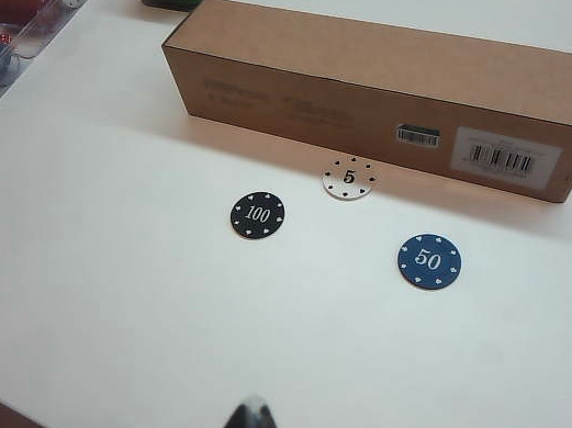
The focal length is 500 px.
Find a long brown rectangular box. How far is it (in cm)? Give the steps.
Pixel: (381, 89)
Edge pixels: (370, 158), (391, 25)
Size in the image = √((391 − 370)² + (158 − 25)²) = 135 px
Actual size ≈ 9.2 cm
Depth = focal length × actual size / size in the image = 500 × 9.2 / 135 = 34.1 cm
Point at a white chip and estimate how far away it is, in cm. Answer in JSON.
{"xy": [350, 179], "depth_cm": 35.6}
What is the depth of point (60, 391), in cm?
29.5
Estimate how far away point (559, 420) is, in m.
0.26
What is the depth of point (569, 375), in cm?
26.7
